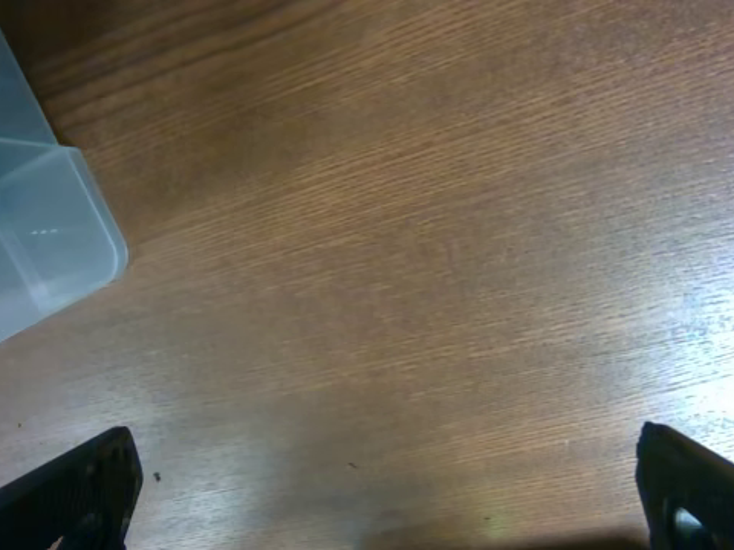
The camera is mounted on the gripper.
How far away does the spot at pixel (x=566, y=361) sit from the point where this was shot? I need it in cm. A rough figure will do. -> 25
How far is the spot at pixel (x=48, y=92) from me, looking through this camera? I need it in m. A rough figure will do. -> 0.27
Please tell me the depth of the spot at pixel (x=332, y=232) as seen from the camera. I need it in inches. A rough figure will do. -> 10
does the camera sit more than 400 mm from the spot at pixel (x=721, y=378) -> No
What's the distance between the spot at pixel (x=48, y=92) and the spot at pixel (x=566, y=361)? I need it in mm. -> 306
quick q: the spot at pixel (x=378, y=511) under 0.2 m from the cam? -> No
